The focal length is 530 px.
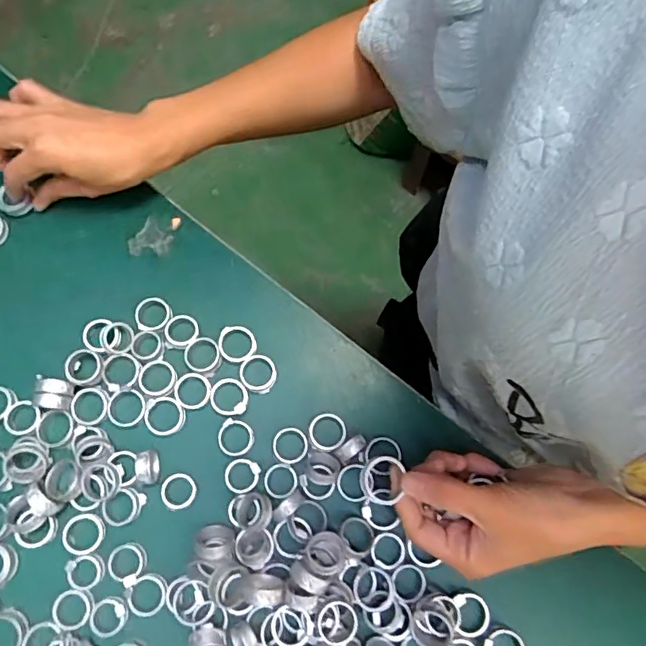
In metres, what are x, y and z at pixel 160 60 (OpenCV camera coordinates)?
(-0.411, -0.665, 1.333)

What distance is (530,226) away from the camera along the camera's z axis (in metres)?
0.236

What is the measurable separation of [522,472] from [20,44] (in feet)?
5.069

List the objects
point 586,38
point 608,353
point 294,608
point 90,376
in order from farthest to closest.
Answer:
point 90,376
point 294,608
point 608,353
point 586,38

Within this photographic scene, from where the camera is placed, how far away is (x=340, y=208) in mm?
1242

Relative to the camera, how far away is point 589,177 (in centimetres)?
21.0

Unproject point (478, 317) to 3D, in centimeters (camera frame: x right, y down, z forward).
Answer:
(8.1, -0.3, 27.3)

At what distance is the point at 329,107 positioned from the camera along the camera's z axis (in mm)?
425

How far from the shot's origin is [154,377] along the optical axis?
1.289 feet

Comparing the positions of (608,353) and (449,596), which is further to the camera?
(449,596)

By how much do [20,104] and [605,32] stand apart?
384mm

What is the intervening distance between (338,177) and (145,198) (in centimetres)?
87.8

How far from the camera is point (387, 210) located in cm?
125.7

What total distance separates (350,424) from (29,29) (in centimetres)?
148.8

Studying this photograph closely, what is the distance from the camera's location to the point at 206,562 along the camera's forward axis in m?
0.347

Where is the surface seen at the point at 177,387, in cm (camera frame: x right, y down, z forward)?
(-10.8, 4.8, 39.0)

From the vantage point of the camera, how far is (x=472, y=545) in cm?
30.7

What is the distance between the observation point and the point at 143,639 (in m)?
0.350

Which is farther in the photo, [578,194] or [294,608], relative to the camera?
[294,608]

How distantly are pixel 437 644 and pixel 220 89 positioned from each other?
0.420 meters

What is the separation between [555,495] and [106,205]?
38.9 centimetres

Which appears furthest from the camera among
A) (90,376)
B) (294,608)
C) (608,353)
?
(90,376)
